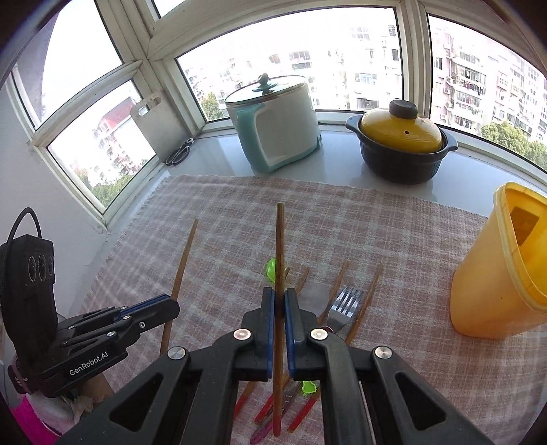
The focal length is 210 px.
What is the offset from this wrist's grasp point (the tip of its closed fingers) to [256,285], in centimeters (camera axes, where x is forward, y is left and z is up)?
(13.9, 2.6, -2.5)

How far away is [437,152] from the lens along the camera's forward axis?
218mm

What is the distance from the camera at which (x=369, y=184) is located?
1.047 ft

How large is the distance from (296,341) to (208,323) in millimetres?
215

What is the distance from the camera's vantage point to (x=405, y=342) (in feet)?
0.579

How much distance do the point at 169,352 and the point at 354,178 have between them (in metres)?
0.355

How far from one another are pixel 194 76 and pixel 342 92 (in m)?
0.466

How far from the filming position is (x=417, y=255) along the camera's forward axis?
226 mm

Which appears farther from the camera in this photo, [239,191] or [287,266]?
[239,191]

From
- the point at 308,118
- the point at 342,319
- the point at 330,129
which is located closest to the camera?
the point at 342,319

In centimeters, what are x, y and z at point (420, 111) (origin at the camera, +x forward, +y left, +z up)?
(31.3, -31.5, 27.6)

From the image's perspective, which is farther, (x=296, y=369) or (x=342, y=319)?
(x=342, y=319)

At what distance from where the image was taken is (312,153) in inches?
16.07

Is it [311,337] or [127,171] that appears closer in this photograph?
[311,337]

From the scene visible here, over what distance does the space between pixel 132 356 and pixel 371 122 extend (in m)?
0.538

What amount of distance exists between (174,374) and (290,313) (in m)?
0.058

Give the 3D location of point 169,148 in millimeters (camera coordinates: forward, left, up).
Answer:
(602, 359, 305)

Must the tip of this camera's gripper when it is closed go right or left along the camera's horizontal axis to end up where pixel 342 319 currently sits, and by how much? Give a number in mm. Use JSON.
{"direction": "right", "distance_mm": 69}

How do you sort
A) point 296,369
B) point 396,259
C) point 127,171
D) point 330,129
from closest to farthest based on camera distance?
point 296,369 → point 396,259 → point 330,129 → point 127,171

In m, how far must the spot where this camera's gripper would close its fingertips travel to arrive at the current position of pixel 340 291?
0.132

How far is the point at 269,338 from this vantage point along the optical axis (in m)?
0.077

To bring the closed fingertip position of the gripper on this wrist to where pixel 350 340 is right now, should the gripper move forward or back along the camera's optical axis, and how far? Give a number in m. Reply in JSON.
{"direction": "forward", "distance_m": 0.067}

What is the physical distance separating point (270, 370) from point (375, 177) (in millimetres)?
349

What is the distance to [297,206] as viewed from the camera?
0.326m

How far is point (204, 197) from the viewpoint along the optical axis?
412 mm

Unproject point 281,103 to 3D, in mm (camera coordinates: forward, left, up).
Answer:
(299, -11, 223)

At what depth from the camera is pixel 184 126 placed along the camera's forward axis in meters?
0.612
